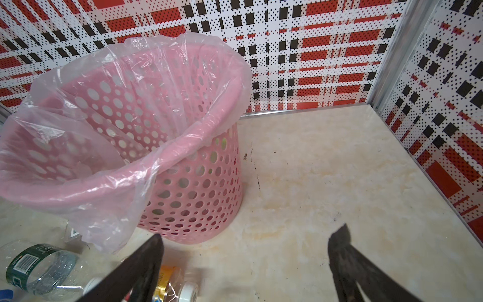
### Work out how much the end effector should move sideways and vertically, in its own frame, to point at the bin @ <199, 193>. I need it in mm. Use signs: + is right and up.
-54, -49

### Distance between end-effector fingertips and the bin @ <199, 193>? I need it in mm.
122

